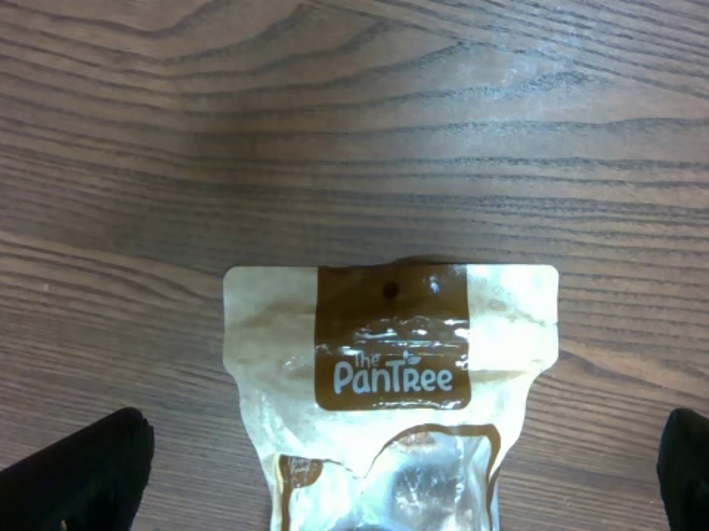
**Question:** Is 5 cm more than the distance from the fingertips to the beige PanTree pouch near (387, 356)?
**Answer:** no

